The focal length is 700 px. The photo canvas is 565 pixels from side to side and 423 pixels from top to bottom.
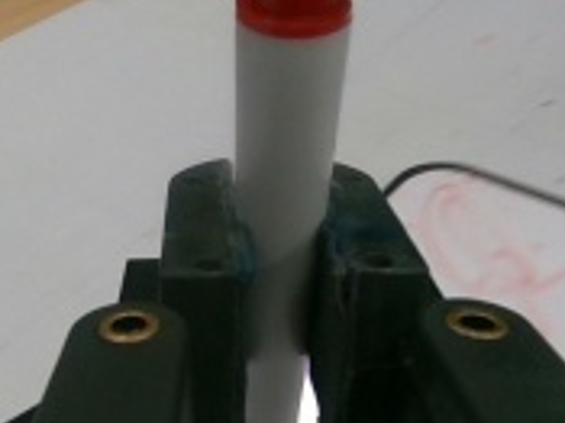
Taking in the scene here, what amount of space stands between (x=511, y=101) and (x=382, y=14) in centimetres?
9.0

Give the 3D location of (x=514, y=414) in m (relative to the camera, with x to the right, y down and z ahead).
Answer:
(0.021, 0.018, 0.063)

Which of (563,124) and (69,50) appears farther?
(69,50)

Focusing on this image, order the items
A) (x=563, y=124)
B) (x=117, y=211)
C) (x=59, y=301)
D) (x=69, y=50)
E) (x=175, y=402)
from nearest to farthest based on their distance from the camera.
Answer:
(x=175, y=402), (x=59, y=301), (x=117, y=211), (x=563, y=124), (x=69, y=50)

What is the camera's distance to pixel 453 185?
0.236 metres

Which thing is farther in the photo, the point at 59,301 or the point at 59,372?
the point at 59,301

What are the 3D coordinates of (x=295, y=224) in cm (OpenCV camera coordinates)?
(0.1, 0.2, 9.1)

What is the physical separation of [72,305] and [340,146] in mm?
115

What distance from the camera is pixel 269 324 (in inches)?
3.79

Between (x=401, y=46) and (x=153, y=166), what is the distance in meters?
0.134

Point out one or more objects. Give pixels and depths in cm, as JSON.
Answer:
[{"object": "marker", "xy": [285, 185], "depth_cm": 8.8}]

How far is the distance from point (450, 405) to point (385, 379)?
0.016 metres

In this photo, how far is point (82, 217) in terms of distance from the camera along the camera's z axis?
228 millimetres

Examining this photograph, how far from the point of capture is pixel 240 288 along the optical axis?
0.080 metres

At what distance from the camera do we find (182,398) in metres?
0.064

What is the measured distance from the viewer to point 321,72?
81 millimetres

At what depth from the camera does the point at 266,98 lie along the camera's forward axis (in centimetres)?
8.2

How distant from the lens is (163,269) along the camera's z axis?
8.0 centimetres
